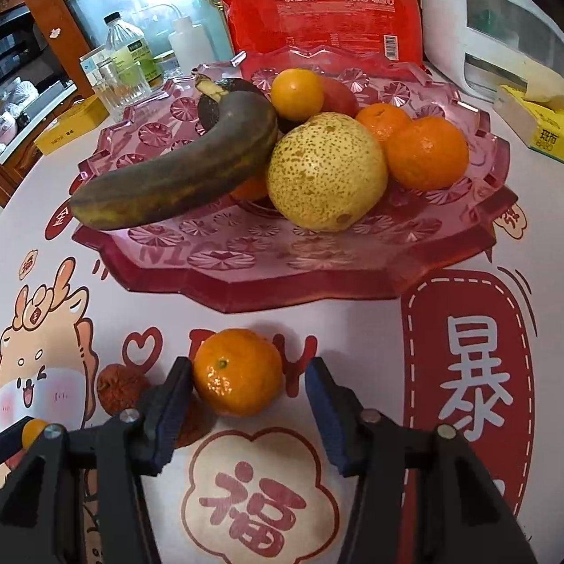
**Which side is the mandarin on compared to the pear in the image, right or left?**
left

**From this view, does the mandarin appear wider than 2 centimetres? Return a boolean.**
true

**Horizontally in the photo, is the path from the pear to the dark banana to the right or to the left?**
left

